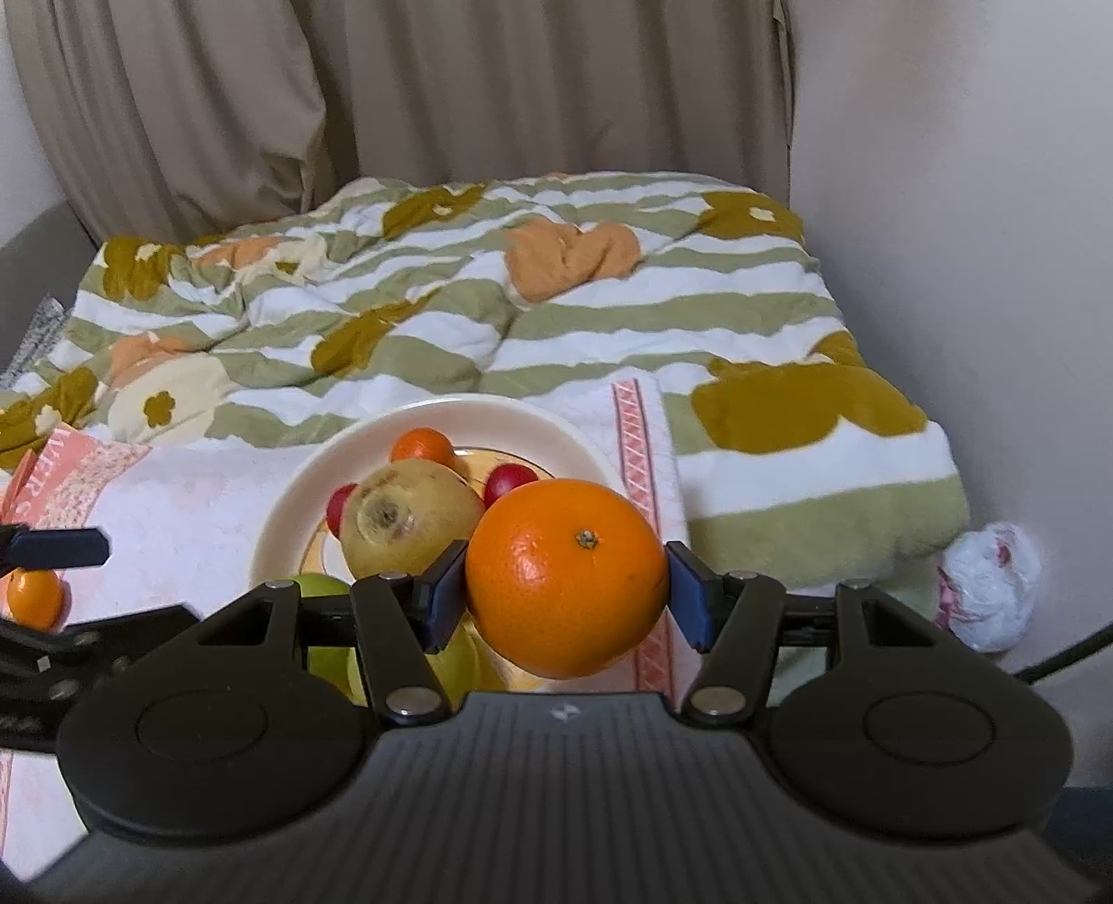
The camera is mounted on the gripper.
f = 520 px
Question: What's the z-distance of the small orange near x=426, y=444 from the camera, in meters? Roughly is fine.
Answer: ~0.27 meters

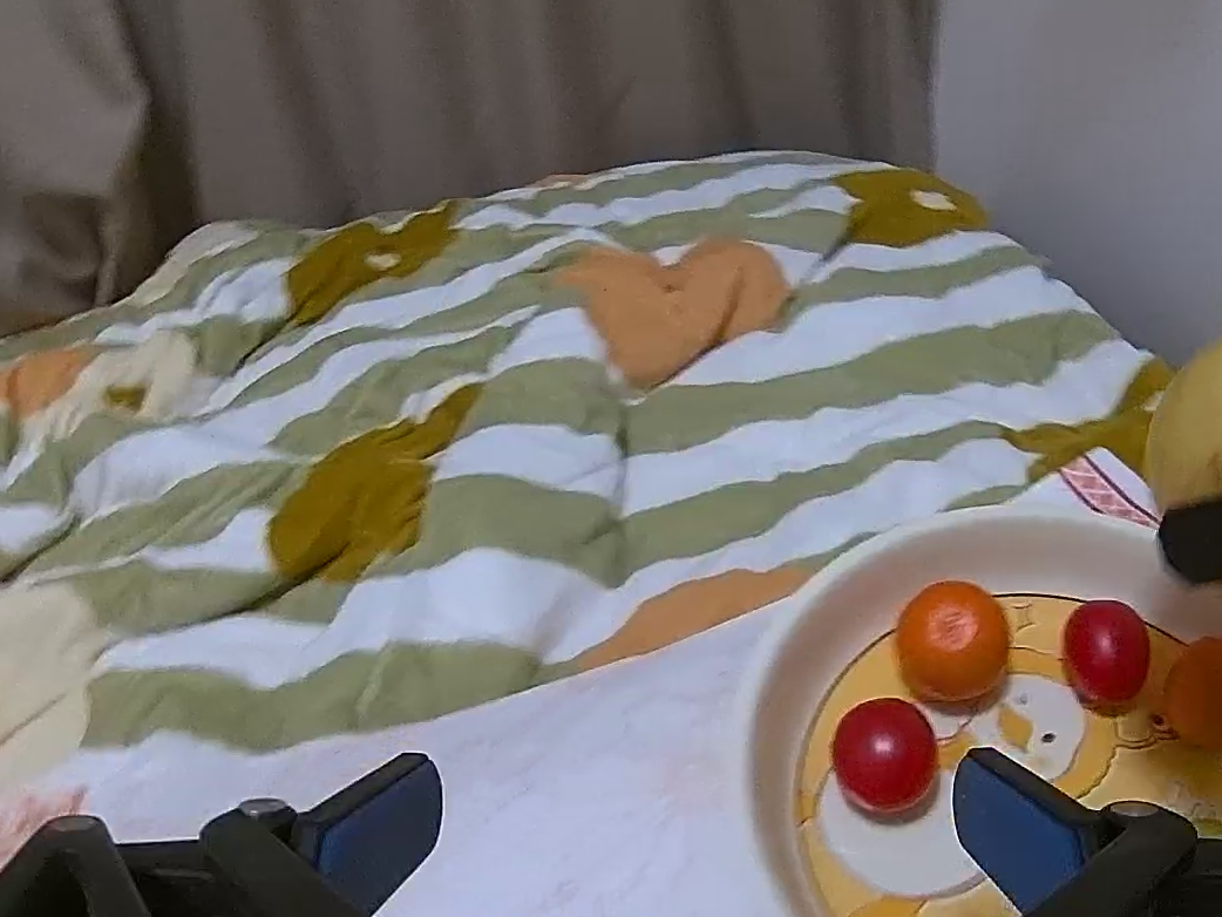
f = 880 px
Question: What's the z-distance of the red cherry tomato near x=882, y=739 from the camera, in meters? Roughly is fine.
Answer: ~0.24 meters

